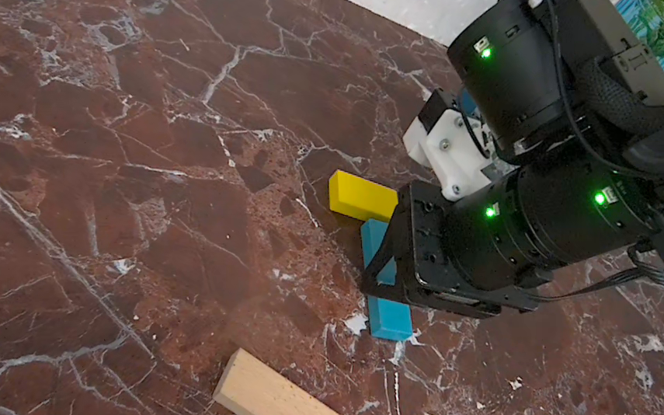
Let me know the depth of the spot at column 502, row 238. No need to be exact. 12 in
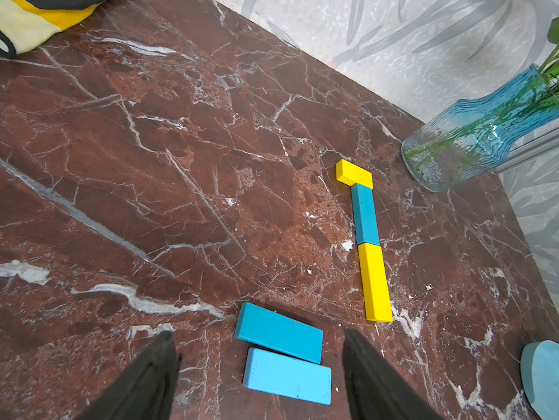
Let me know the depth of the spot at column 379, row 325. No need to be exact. 12 in
